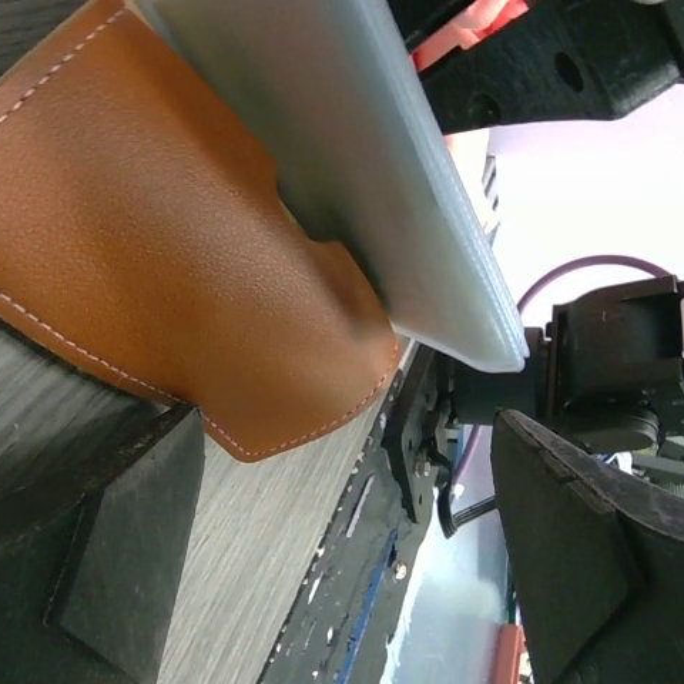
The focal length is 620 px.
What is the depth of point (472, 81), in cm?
13.0
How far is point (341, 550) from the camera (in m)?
0.262
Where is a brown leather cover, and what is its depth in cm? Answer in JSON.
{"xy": [86, 205], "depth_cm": 10.7}
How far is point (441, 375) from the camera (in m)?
0.367
